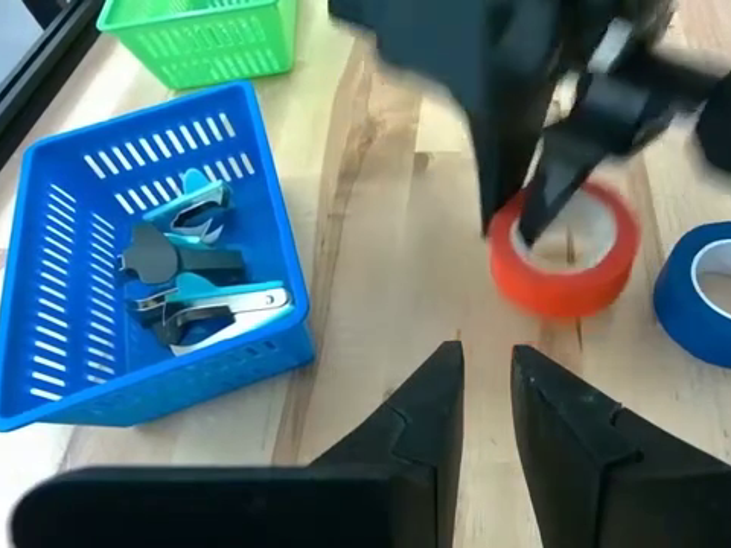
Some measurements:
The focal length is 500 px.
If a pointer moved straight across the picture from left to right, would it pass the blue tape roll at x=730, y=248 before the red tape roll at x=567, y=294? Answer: no
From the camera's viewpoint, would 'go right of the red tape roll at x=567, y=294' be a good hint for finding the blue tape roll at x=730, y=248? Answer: yes
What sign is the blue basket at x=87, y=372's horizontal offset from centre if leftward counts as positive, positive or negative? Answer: positive
